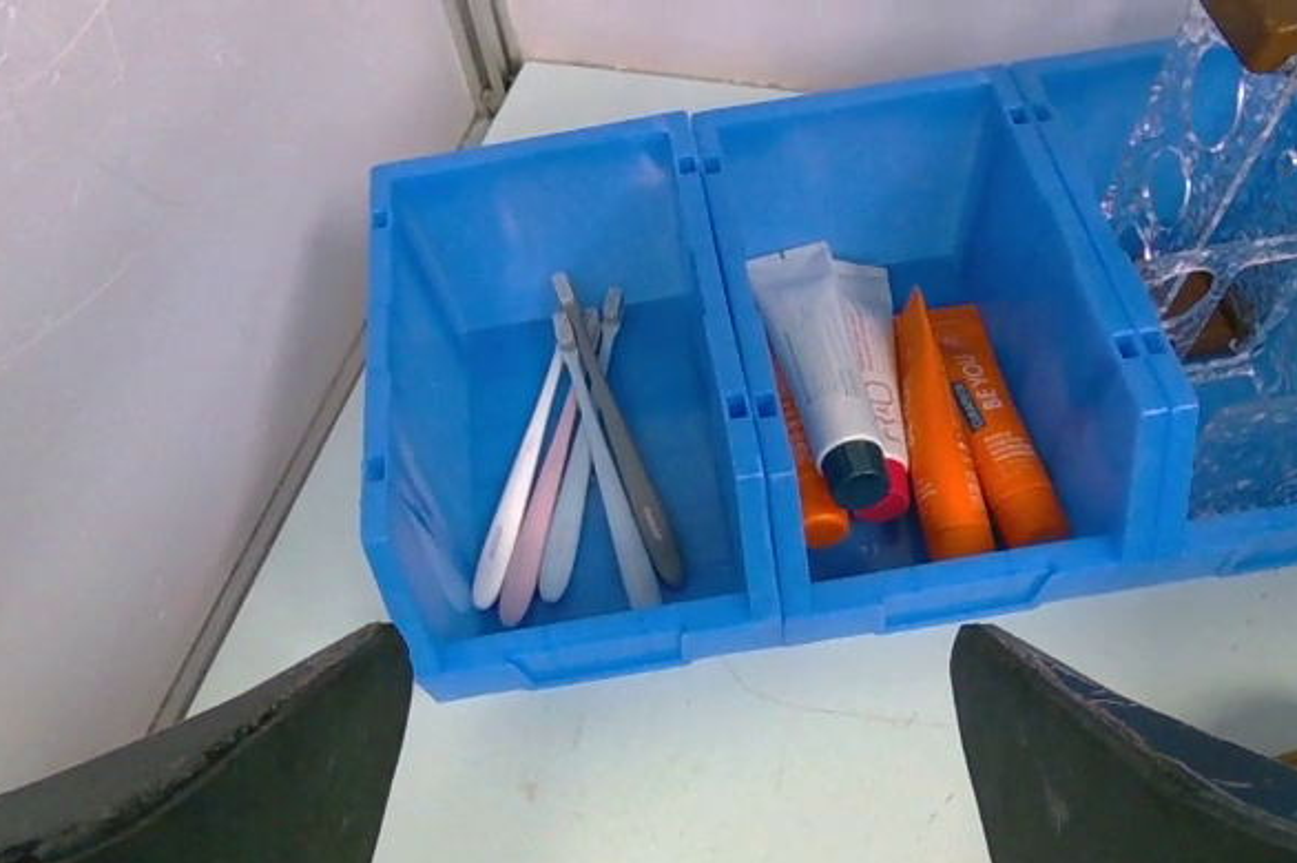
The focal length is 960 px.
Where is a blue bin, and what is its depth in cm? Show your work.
Pixel: (578, 204)
Endpoints: (498, 148), (593, 677)
Size in pixels = √((593 - 498)² + (677 - 148)²) = 537 px
Actual size ≈ 25.3 cm
Distance = focal length × actual size / size in pixels = 960 × 25.3 / 537 = 45.2 cm
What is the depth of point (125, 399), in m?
0.434
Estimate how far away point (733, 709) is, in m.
0.429
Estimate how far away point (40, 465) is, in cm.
39.9
